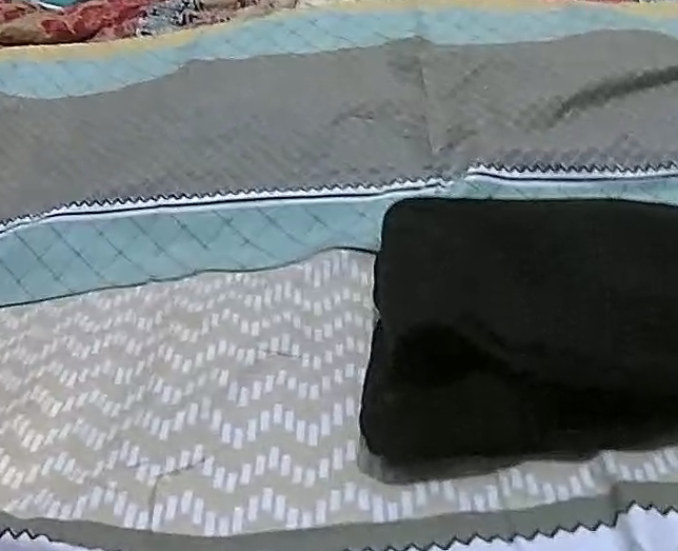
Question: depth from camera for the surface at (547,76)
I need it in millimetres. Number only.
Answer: 678

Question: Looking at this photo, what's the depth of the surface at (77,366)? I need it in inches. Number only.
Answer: 18.6

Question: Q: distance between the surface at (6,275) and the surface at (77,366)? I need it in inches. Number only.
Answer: 6.7

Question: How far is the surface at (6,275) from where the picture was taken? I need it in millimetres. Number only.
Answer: 595

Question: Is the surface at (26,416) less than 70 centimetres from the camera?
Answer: yes

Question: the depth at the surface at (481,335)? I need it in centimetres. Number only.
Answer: 34.1

